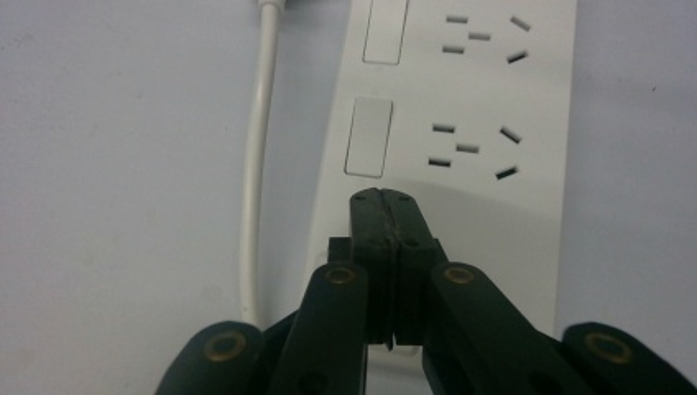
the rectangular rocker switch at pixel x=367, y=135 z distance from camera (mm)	129
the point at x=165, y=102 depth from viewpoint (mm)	169
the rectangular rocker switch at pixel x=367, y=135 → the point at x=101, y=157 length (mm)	129
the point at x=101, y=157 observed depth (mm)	167
